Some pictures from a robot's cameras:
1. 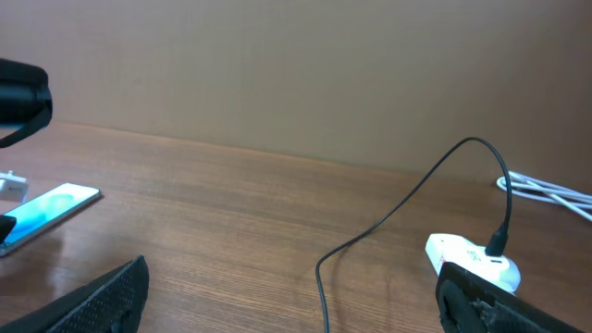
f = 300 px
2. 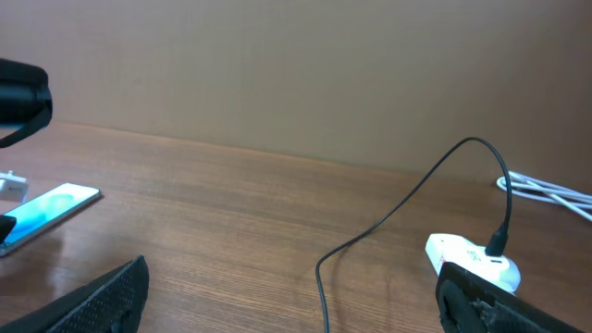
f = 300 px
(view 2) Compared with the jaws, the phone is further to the left in the image.
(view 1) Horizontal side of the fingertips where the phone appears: left
